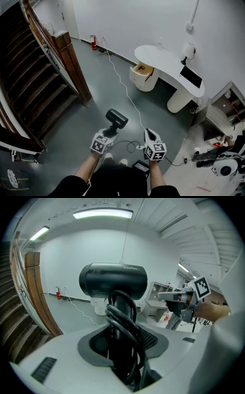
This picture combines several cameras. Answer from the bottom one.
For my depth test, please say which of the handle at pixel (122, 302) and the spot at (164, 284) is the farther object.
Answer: the spot at (164, 284)
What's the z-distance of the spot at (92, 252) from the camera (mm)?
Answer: roughly 1185mm
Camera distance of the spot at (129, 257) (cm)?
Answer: roughly 130.4cm
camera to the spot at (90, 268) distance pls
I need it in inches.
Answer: roughly 4.2in
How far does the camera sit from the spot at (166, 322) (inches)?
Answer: roughly 71.1in
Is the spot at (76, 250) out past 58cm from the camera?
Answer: yes
